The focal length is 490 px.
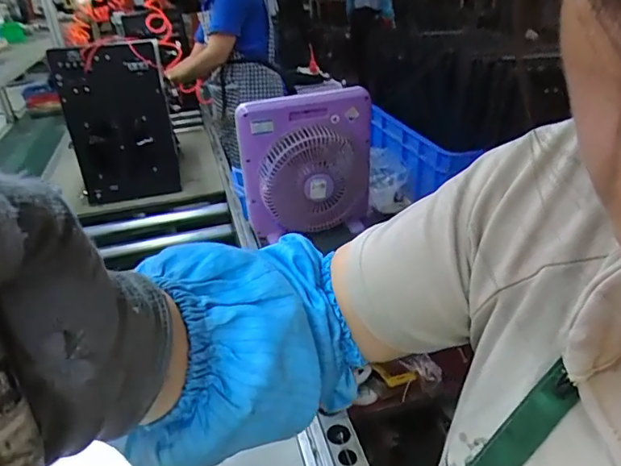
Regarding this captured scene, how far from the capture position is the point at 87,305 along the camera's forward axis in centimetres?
13.5

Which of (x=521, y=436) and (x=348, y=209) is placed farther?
(x=348, y=209)

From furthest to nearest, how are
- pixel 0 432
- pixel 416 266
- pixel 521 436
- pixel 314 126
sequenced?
pixel 314 126 → pixel 416 266 → pixel 521 436 → pixel 0 432

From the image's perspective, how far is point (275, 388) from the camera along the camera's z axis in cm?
22.4

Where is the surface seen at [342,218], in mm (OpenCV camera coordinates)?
(80, -37, 1215)

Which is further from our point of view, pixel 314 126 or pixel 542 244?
pixel 314 126

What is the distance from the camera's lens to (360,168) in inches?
47.08

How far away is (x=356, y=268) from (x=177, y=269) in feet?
0.357

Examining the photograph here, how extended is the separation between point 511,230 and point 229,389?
15.1 centimetres

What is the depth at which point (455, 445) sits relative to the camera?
0.799 ft

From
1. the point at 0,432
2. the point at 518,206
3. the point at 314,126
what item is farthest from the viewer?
the point at 314,126

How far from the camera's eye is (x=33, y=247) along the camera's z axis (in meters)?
0.115

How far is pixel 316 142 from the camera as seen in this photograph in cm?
109.5

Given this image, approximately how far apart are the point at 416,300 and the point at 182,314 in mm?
128

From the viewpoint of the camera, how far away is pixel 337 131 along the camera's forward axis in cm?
111.9

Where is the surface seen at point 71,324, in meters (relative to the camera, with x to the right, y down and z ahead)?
(-0.065, 0.025, 0.131)

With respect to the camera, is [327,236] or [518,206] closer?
[518,206]

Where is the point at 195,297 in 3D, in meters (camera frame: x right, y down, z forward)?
(-0.052, 0.030, 0.222)

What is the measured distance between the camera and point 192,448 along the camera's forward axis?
21.8 centimetres

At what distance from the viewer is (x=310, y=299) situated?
0.288m

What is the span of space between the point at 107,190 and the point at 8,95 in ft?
3.873

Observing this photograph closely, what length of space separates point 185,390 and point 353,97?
1.018 meters

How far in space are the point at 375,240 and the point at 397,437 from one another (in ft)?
4.083
